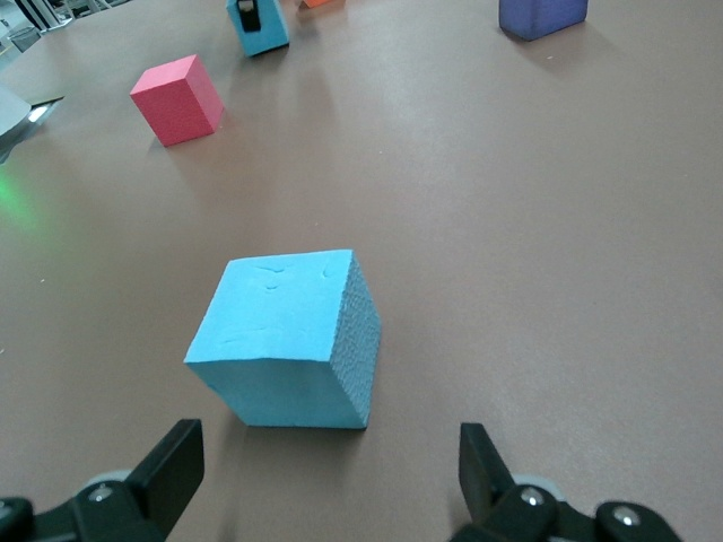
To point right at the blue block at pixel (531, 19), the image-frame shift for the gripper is up.
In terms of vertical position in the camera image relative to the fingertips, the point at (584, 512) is further down.
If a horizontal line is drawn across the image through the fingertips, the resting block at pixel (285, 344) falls above it.
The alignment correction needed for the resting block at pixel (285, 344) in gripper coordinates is 2.0 cm left and 3.1 cm up.
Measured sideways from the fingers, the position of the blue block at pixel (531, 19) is 16.6 cm right.
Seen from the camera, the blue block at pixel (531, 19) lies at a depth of 39.5 cm.
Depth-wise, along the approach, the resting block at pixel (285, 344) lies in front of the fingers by 0.9 cm.
